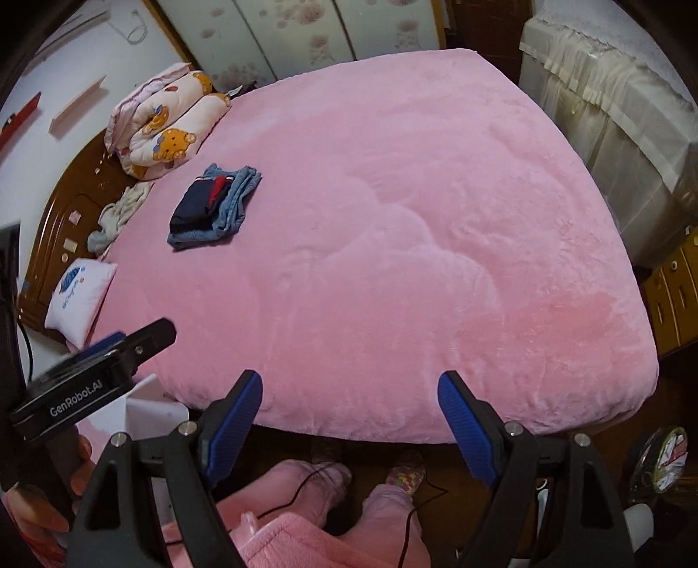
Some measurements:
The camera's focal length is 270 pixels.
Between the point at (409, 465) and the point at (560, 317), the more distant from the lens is the point at (409, 465).
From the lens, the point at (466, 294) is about 41 centimeters away.
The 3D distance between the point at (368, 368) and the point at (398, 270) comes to 17 centimeters.
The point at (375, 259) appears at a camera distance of 47 centimeters.
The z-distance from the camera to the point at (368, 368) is 40 centimeters.
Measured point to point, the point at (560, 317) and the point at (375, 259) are 35 centimeters apart.
